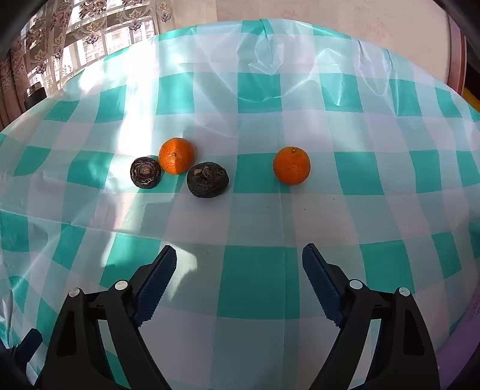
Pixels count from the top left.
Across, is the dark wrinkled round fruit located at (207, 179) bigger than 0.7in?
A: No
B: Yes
B

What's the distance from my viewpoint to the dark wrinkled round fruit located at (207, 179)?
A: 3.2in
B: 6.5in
B

